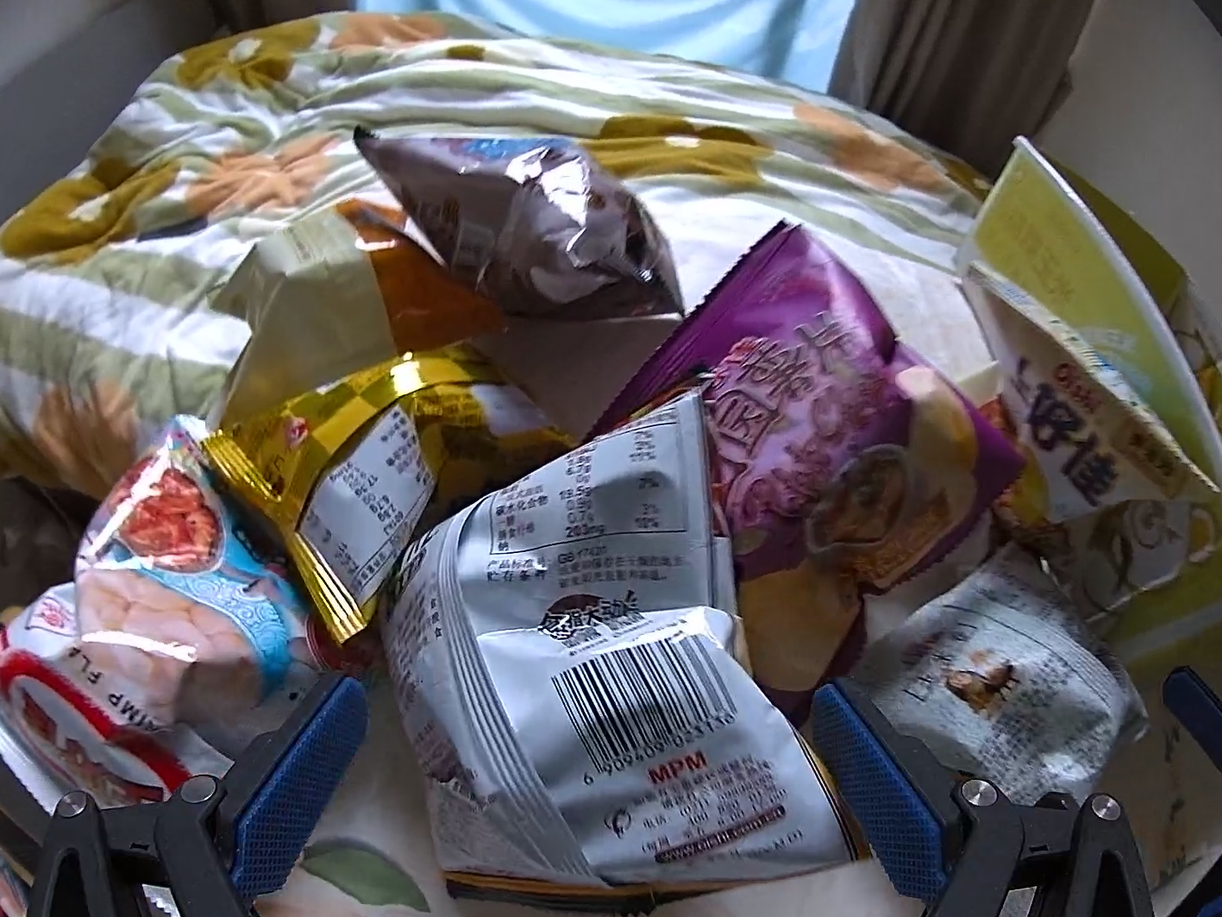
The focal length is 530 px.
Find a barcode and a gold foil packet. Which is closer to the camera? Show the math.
Barcode: at (642, 702), depth ~ 9.4 cm
Gold foil packet: at (359, 461), depth ~ 13.0 cm
Compare the depths: 9.4 < 13.0
Closer: barcode
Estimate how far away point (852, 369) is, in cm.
12.3
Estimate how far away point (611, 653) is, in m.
0.099
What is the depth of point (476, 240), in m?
0.164
